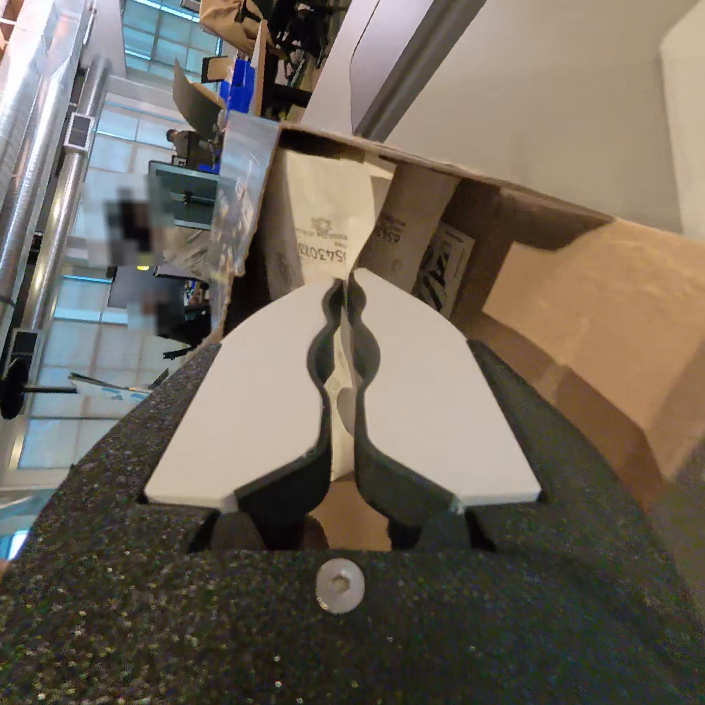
Q: Tell me the distance from the viewpoint to the point at x=214, y=444. (in centimetres) Roughly is fine.
A: 7cm, roughly.
Q: Tell me the distance from the viewpoint to the point at x=270, y=34. (in centimetres) Roughly is fine.
A: 305cm, roughly.
Q: Tell me the distance from the viewpoint to the point at x=394, y=515. (in centimetres) Roughly is fine.
A: 8cm, roughly.
Q: Tell me the distance from the viewpoint to the point at x=314, y=61. (in centimetres) Roughly is fine.
A: 371cm, roughly.
Q: Tell me the distance from the viewpoint to the point at x=435, y=504. (in centimetres) Roughly is fine.
A: 7cm, roughly.
Q: Tell me the distance from the viewpoint to the point at x=609, y=289. (in centimetres) Roughly is fine.
A: 12cm, roughly.
Q: For this image, determine the depth of the point at x=341, y=255. (in centimetres) Roughly is fine.
A: About 13cm.
Q: How far from the point at x=435, y=504 is the point at x=314, y=61? (in centimetres) Roughly is fine.
A: 467cm or so.
